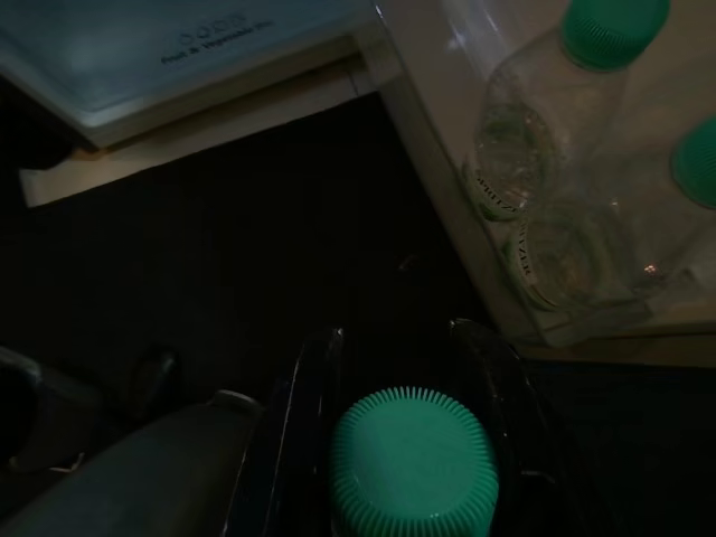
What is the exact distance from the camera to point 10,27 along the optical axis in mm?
458

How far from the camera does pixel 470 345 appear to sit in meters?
0.090

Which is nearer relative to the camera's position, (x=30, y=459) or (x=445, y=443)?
(x=445, y=443)

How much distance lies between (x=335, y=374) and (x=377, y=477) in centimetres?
2.5

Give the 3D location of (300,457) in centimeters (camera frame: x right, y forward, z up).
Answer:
(-0.9, 6.8, -2.9)

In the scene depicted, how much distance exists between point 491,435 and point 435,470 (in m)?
0.012

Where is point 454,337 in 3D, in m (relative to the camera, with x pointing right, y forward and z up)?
(0.022, 0.101, -0.016)

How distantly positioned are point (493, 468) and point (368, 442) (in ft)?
0.064

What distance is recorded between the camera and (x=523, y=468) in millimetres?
65

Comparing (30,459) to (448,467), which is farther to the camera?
(30,459)

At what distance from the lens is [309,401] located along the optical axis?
0.256ft

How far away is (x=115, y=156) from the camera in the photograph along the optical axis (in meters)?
0.719

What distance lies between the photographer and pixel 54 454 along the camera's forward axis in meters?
0.451

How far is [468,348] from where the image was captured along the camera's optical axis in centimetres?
9.0

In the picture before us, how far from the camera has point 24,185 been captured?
72.3 centimetres

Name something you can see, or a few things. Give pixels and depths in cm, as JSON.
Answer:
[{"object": "green cap", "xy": [414, 461], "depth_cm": 6.8}]
